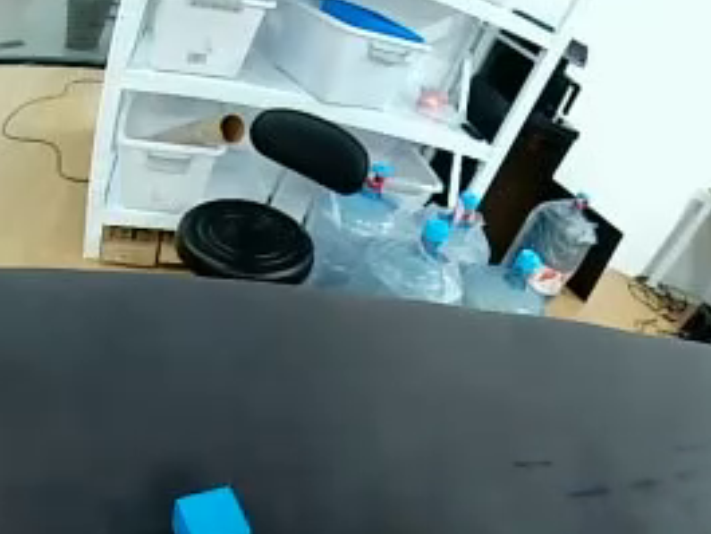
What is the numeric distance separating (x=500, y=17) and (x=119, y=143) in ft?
3.496

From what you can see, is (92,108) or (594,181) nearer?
(92,108)

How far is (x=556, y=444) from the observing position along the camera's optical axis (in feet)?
1.402

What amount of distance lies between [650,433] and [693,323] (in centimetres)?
248.8

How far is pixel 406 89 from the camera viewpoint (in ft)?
5.775

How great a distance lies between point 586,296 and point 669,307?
92.0 cm

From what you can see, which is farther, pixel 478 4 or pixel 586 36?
pixel 586 36

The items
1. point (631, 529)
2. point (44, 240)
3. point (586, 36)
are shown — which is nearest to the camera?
point (631, 529)

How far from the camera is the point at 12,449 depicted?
0.266 metres

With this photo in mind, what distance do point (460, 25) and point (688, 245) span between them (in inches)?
78.21

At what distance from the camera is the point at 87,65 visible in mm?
2862

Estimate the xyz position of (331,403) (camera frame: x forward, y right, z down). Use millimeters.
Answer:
(381, -17, 94)

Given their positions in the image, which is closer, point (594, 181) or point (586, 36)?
point (586, 36)

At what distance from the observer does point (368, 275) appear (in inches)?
53.78

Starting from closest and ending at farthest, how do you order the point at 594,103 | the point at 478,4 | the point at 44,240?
the point at 478,4 < the point at 44,240 < the point at 594,103

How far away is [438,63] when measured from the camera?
195.0 cm

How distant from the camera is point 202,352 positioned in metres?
0.380

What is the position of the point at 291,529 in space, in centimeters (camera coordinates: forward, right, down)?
(28.9, -3.8, 14.4)

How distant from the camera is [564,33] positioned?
147.6 cm

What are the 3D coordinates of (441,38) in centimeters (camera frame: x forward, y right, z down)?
(189.6, 28.0, -83.0)

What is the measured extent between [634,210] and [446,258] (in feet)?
5.781

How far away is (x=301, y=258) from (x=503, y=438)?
891 millimetres

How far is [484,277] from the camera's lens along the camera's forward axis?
4.862 ft
